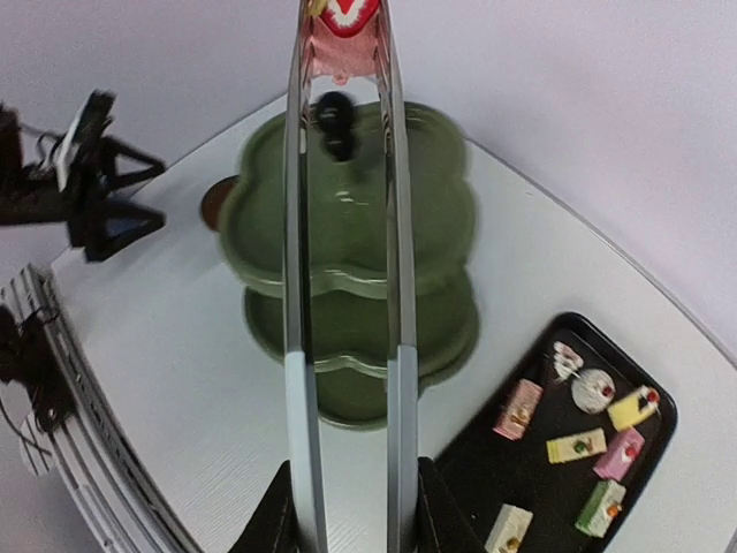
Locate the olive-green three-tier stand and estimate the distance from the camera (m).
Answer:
(428, 196), 0.279 m

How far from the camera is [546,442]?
413mm

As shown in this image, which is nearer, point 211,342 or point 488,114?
point 211,342

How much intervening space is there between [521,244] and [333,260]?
38.5 cm

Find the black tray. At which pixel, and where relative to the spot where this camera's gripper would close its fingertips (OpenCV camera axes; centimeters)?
[478, 467], offset (13.6, 16.6, 31.3)

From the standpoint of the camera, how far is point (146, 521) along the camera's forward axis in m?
0.37

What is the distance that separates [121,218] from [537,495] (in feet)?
1.75

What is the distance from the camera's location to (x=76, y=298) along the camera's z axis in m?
0.52

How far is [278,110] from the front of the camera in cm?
70.1

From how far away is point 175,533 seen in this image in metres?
0.37

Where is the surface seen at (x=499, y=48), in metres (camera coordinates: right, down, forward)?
(0.210, -0.345, 0.505)

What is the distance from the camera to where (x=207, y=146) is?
26.08 inches

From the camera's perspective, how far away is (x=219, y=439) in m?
0.43

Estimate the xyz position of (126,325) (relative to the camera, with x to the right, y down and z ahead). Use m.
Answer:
(-0.338, 0.069, 0.501)

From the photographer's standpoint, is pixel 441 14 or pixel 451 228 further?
pixel 441 14

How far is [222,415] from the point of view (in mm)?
443

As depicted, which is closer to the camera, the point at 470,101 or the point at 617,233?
the point at 617,233

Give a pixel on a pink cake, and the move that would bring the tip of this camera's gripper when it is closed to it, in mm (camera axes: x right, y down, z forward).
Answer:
[342, 42], offset (-6, -135, 29)

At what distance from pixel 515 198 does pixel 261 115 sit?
0.48 meters

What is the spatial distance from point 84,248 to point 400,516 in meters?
0.38
